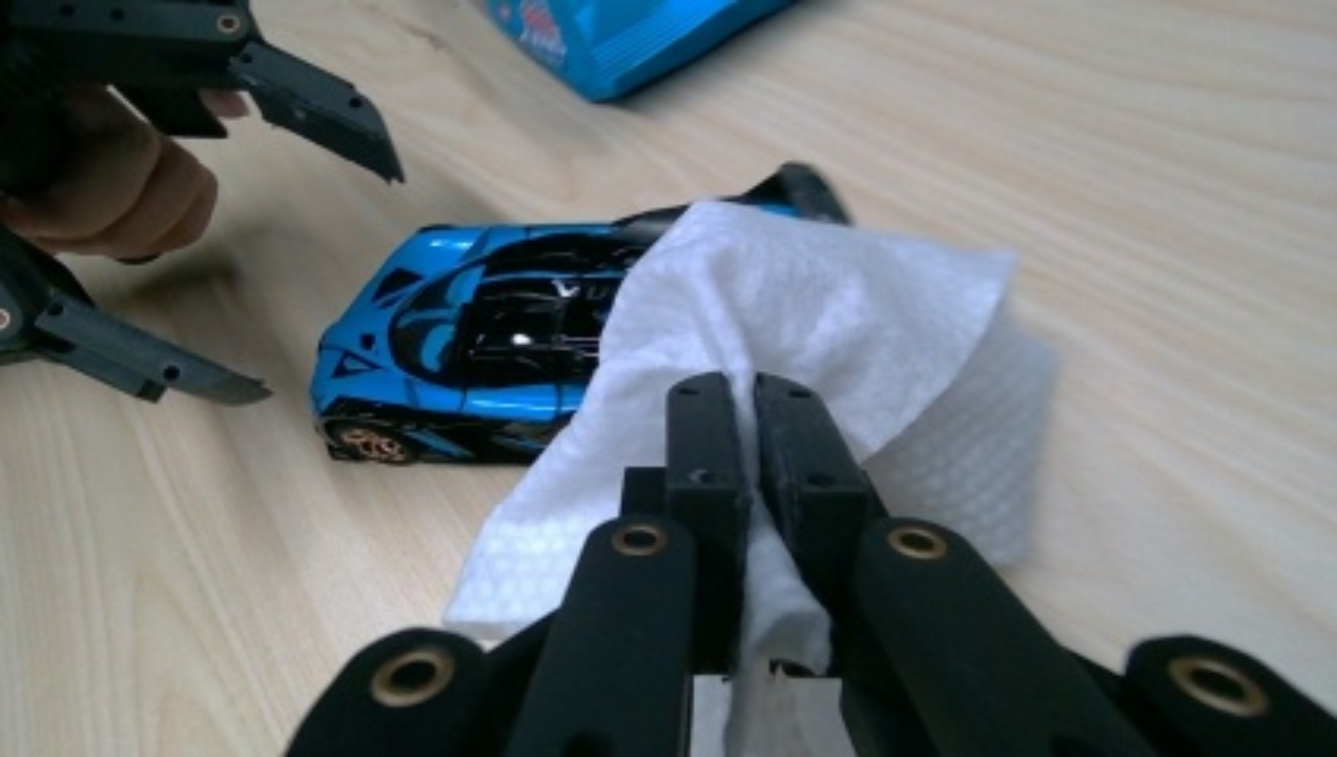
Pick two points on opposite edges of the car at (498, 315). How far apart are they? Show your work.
Physical size ≈ 6.6 cm
Endpoints: (492, 224), (510, 463)
Size in the image = √((510 - 492)² + (463 - 224)²) = 240 px
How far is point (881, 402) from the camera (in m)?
0.117
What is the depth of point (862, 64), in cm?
23.1
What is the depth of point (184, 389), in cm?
14.8
